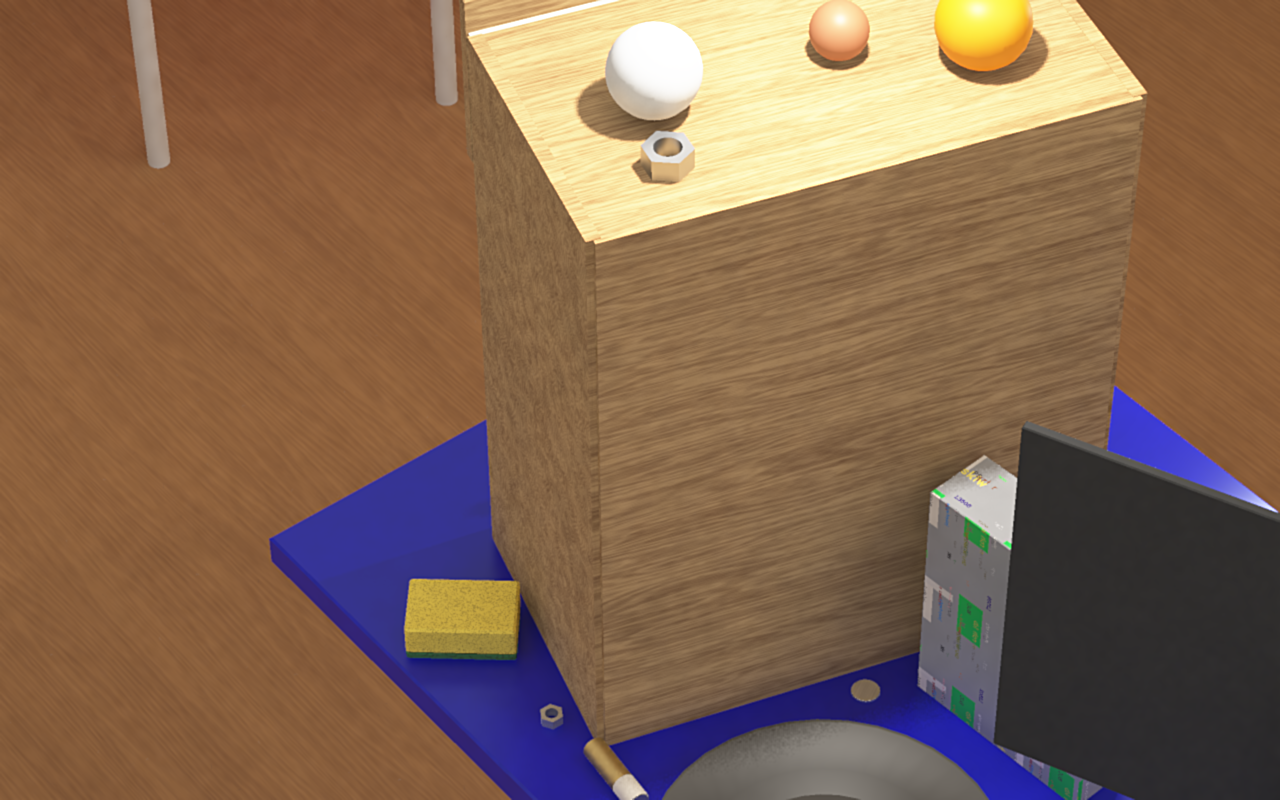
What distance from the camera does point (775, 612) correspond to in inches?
110.13

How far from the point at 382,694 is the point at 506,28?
1.568 m

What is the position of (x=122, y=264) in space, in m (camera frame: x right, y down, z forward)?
(-0.637, -0.167, 4.590)

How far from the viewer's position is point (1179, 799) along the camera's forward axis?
265.0cm

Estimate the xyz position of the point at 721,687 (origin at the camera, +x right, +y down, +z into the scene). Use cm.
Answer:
(6.2, 21.8, 283.2)

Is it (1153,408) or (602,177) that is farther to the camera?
(1153,408)

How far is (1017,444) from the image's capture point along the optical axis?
9.099ft

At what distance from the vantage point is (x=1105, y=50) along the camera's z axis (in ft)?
8.580

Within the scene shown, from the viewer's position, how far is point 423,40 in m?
4.903

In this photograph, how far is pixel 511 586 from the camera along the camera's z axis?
2.902 meters

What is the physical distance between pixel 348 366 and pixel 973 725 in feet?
5.754

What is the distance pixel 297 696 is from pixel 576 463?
1.487 m

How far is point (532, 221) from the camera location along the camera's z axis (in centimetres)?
259.4

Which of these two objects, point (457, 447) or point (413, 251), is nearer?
point (457, 447)

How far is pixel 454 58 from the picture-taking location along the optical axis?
4.763m

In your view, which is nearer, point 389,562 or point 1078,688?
point 1078,688

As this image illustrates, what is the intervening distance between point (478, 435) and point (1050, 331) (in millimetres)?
571
